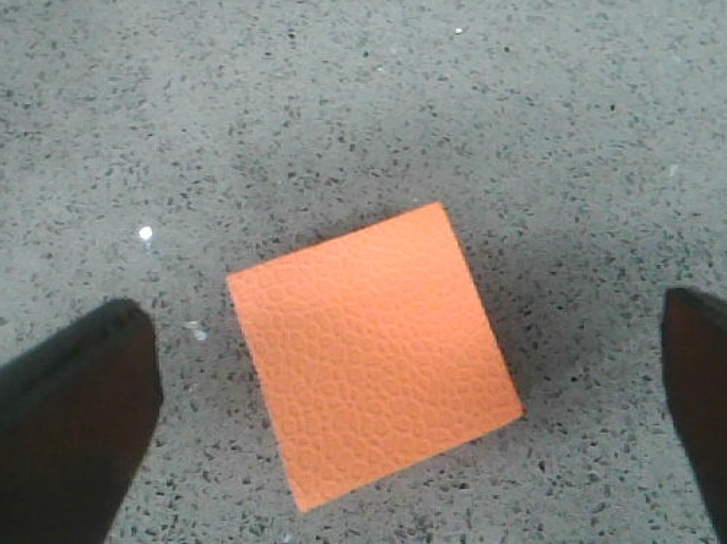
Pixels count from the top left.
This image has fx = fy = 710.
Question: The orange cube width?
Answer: 2.2 in

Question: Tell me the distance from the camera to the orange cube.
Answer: 6.9 in

